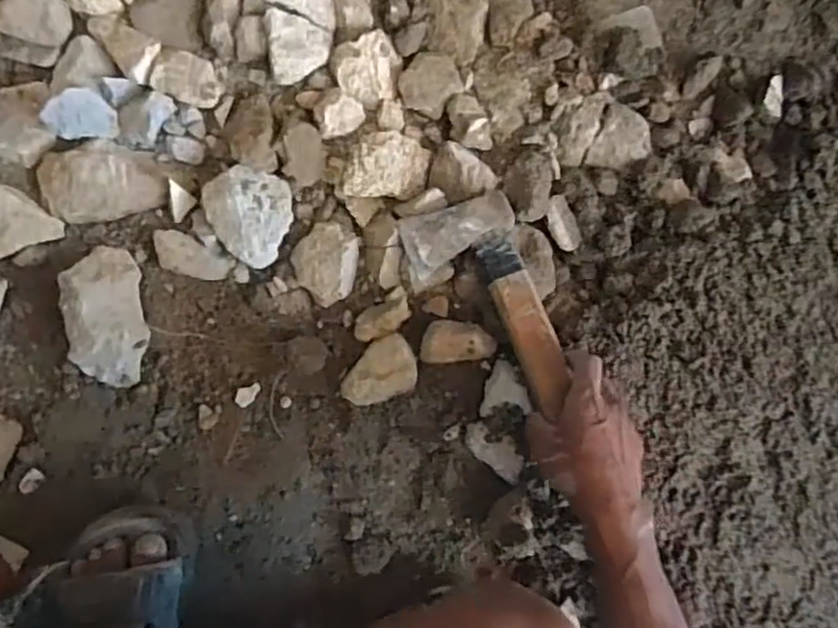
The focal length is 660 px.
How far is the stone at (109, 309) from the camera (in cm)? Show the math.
Edges: (98, 246), (119, 388)
Actual span ≈ 12.7 cm
Span in pixels = √((119 − 98)² + (388 − 246)²) = 144 px
Distance = focal length × actual span / span in pixels = 660 × 12.7 / 144 = 58.2 cm
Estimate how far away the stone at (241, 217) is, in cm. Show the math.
Edges: (248, 167), (248, 268)
Actual span ≈ 9.2 cm
Span in pixels = 268 − 167 = 101 px
Distance = focal length × actual span / span in pixels = 660 × 9.2 / 101 = 60.1 cm
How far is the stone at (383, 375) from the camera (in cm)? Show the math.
Edges: (340, 391), (416, 358)
Actual span ≈ 7.7 cm
Span in pixels = √((416 − 340)² + (391 − 358)²) = 83 px
Distance = focal length × actual span / span in pixels = 660 × 7.7 / 83 = 61.2 cm
